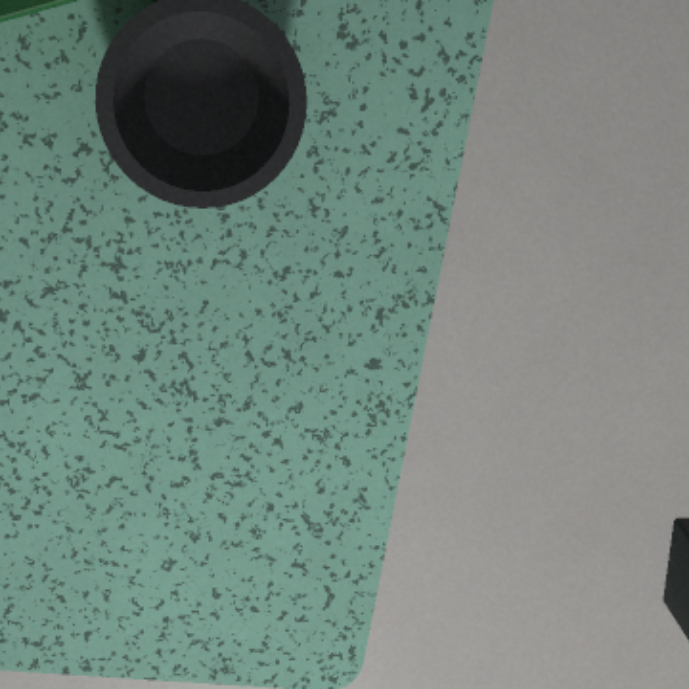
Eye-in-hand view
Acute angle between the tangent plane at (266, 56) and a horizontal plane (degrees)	64 degrees
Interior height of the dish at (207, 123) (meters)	0.014 m
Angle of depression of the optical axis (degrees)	69 degrees
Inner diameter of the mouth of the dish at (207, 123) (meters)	0.045 m
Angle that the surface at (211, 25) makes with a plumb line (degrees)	28 degrees
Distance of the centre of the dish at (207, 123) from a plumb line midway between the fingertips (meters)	0.036 m
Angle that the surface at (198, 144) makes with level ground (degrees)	2 degrees
